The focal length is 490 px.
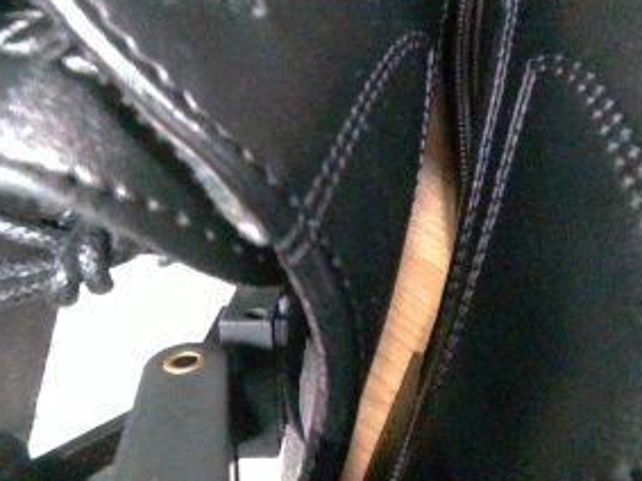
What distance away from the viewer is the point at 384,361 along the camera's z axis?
136 mm

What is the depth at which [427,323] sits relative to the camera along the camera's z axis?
135mm

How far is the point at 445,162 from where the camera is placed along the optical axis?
0.134 m

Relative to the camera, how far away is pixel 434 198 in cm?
13.6

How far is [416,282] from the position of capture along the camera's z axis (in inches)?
5.44

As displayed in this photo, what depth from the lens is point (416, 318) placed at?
13.8cm
